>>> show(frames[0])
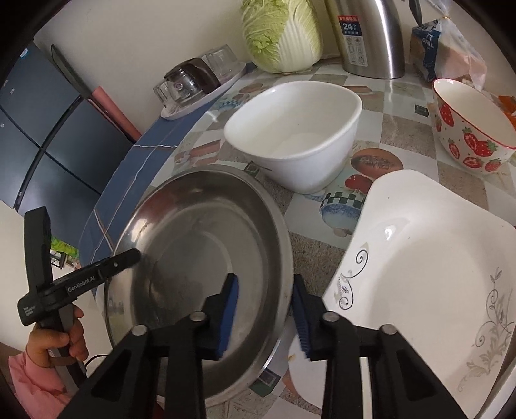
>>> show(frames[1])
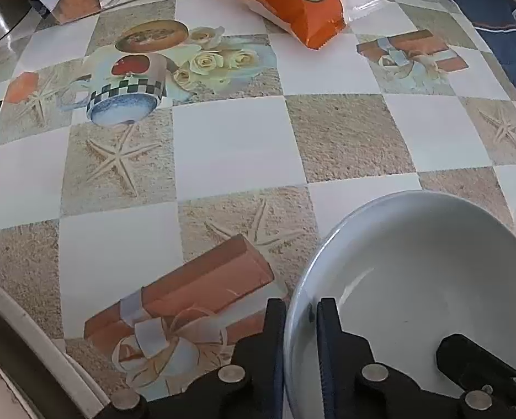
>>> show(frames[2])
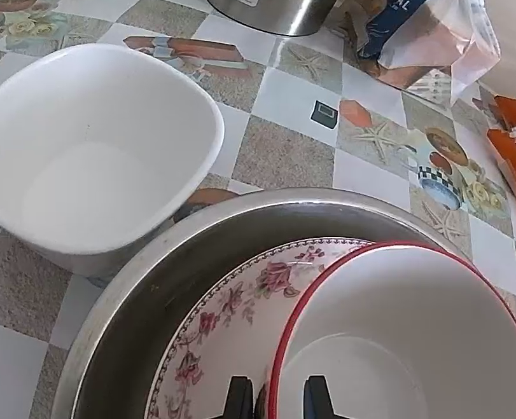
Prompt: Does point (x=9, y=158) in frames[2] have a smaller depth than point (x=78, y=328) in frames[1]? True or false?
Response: false

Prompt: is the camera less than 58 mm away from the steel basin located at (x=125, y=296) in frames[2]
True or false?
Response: false

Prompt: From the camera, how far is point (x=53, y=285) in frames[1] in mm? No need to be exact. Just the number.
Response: 146

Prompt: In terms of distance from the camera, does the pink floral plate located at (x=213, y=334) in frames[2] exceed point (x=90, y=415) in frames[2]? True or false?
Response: true

